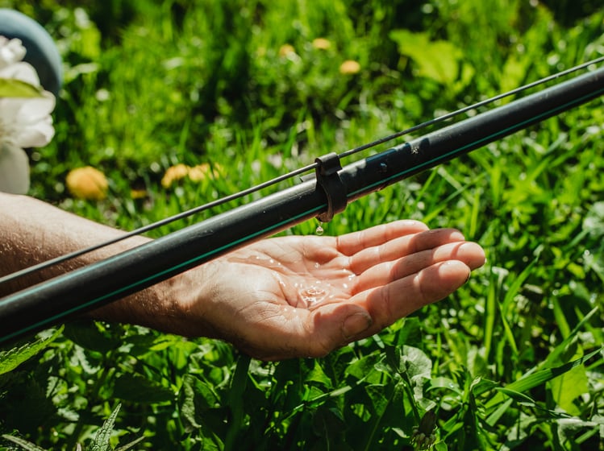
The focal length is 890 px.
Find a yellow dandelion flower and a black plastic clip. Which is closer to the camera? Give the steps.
Yellow dandelion flower: pixel (87, 183), depth ≈ 73.1 cm
Black plastic clip: pixel (331, 185), depth ≈ 44.8 cm
Compare the depths: 44.8 < 73.1
Closer: black plastic clip
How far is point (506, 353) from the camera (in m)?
0.563
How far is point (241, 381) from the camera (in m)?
0.494
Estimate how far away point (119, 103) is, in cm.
83.8
